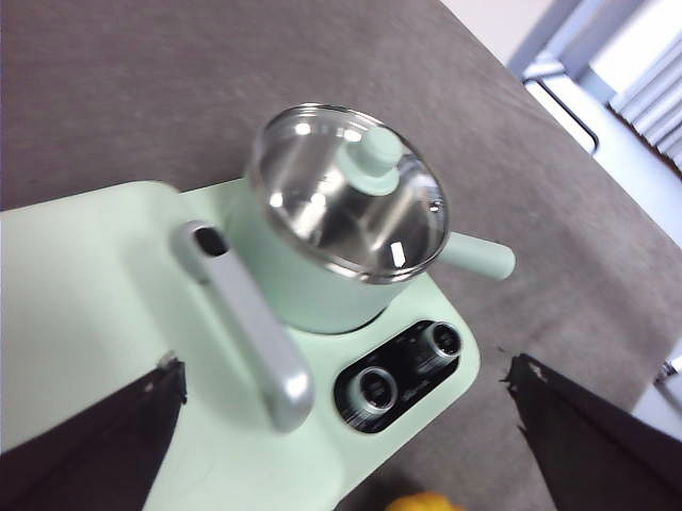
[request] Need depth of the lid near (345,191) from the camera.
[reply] 13.0 inches
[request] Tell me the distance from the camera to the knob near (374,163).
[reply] 12.8 inches
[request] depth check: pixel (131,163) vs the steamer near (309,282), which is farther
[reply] pixel (131,163)
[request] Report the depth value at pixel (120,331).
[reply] 11.2 inches
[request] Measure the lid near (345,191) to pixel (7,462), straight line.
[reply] 10.6 inches
